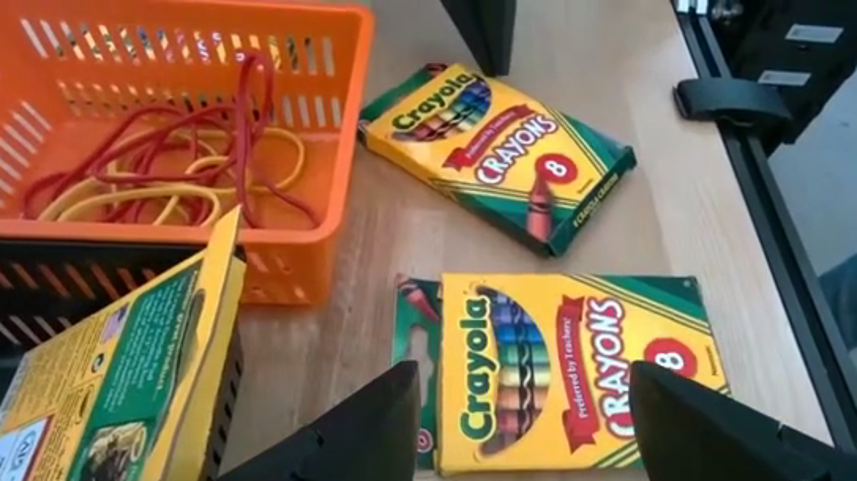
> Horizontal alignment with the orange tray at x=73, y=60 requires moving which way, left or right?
left
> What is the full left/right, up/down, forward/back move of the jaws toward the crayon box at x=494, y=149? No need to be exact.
0in to the left, 1in up, 6in forward
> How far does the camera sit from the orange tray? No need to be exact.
approx. 8in
